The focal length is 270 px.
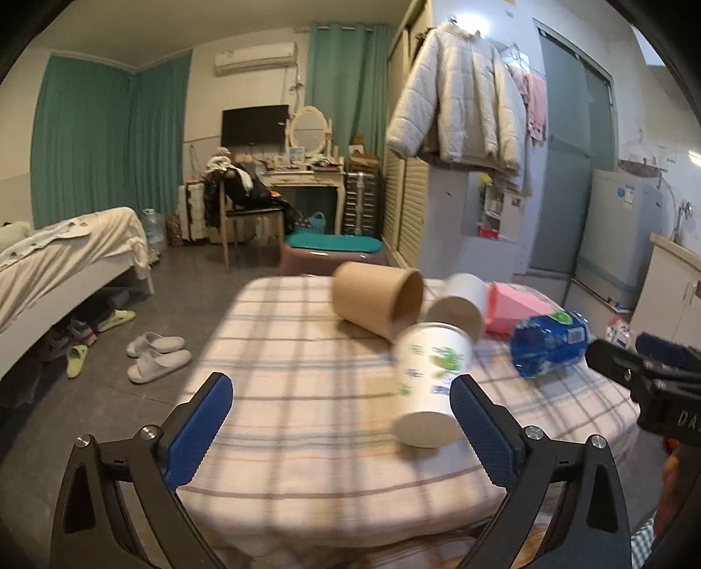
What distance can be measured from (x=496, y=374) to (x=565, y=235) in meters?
1.716

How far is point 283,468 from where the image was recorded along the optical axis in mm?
158

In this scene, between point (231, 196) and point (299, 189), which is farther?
point (299, 189)

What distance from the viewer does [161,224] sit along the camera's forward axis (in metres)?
2.239

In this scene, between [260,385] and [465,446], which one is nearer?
[465,446]

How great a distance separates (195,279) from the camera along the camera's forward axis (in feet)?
5.602

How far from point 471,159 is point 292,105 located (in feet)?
6.952

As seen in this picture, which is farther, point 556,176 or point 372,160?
point 372,160

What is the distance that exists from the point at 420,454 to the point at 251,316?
0.263 metres

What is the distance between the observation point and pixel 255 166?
7.733 feet

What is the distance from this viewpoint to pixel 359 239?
2.947ft

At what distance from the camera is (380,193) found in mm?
2321

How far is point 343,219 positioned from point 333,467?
232.9 centimetres

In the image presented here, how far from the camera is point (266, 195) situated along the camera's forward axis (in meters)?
1.686

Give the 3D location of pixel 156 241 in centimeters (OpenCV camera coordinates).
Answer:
(-183.7, -57.7, 219.3)

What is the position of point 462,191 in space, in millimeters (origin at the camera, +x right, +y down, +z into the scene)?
(589, -520, 1133)

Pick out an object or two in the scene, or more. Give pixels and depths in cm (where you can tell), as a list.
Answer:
- brown paper tub [377,300]: 27.1 cm
- checked tablecloth [307,394]: 22.7 cm
- bed [66,263]
- blue-labelled bottle [550,342]: 21.0 cm
- plain white cup [460,304]: 26.4 cm

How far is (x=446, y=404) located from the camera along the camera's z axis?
0.155m
